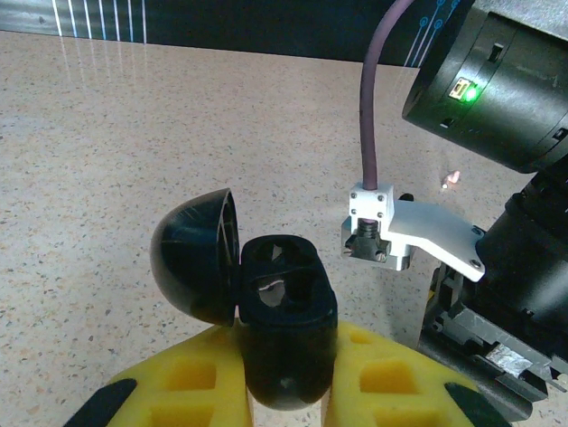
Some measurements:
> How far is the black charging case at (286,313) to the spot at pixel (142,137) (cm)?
The distance is about 35.1 centimetres.
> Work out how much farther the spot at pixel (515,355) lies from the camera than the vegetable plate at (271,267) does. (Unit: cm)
No vegetable plate in view, so I can't say.
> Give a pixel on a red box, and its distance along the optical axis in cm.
I can't spot any red box.
